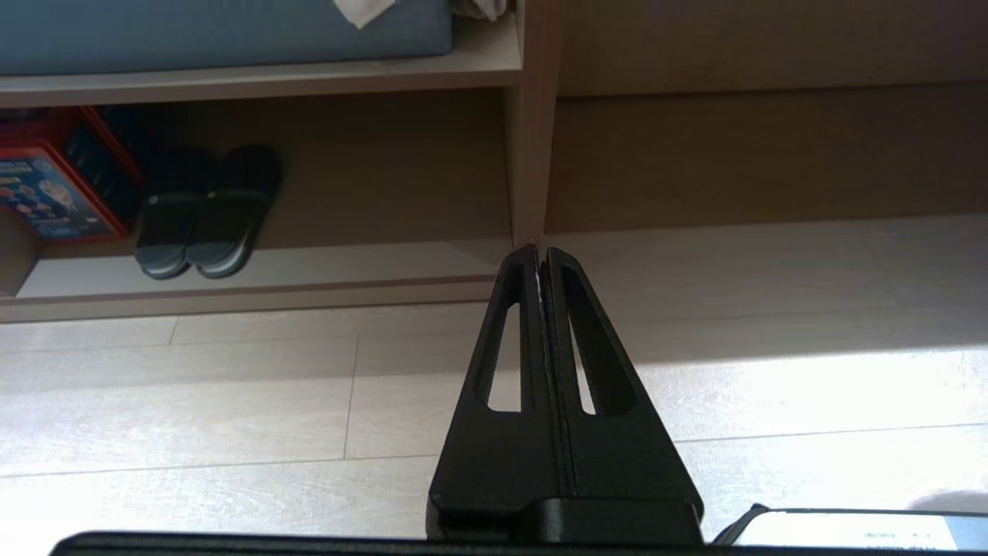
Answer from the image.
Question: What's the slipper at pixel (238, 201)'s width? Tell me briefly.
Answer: The real width of the slipper at pixel (238, 201) is roughly 103 mm.

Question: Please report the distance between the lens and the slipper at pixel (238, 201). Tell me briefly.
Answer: Looking through the camera, the slipper at pixel (238, 201) is about 832 mm away.

